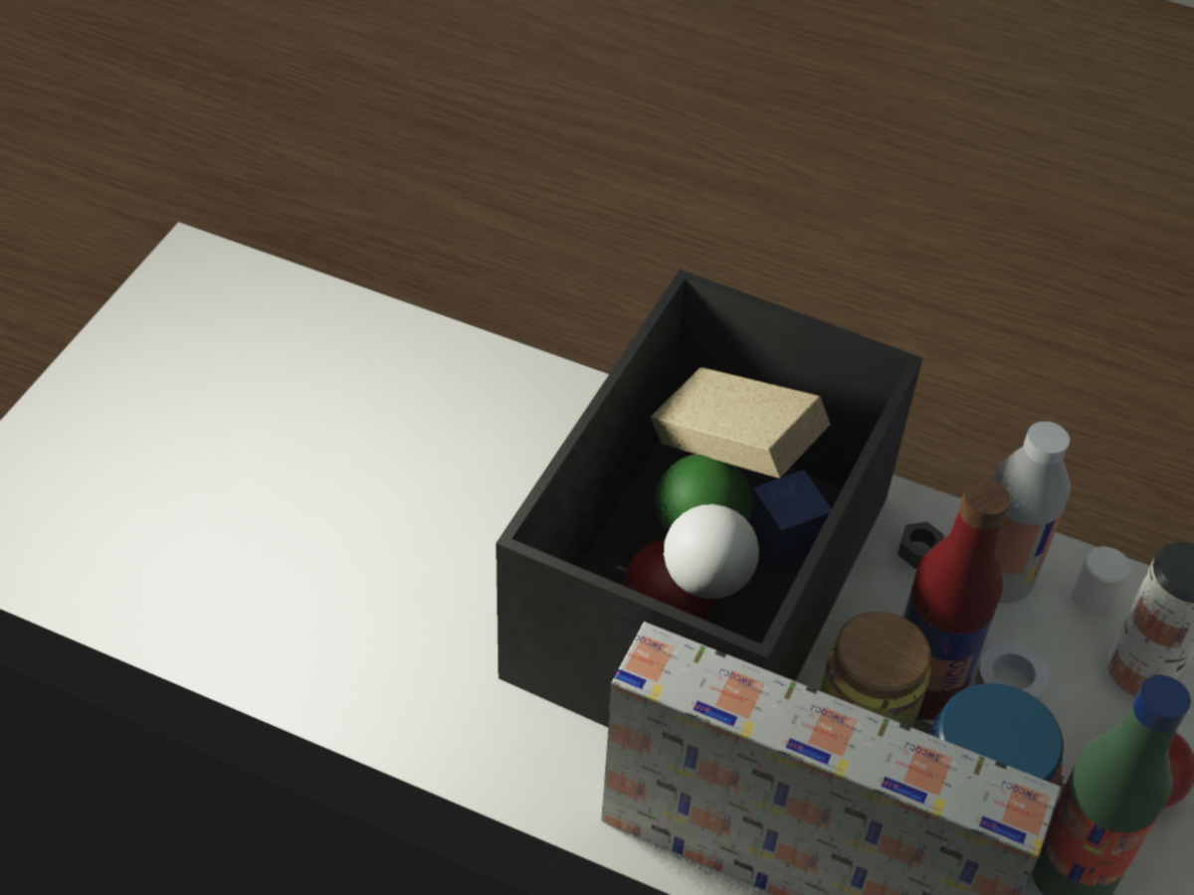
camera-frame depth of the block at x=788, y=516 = 1.37 m
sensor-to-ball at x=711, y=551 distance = 1.22 m
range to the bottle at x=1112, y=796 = 1.11 m
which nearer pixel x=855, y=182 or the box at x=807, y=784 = the box at x=807, y=784
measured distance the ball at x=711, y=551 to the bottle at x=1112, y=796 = 0.31 m
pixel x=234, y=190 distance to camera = 3.06 m
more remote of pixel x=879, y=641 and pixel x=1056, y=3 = pixel x=1056, y=3
